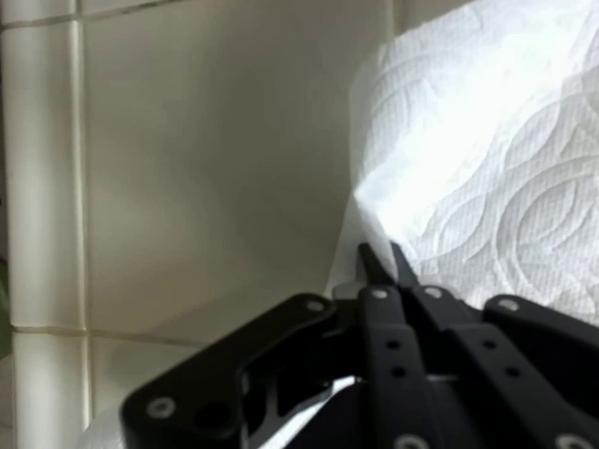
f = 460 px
### Estimate depth: pixel (109, 91). Give it in centimetres.
21.8cm

### Is pixel (29, 121) at less than 50cm from the camera? (Y/N)
Y

### How far is pixel (29, 121) away from pixel (177, 192) in centimetres?
9.3cm

### depth check: pixel (398, 80) vs pixel (177, 192), which is farther
pixel (177, 192)

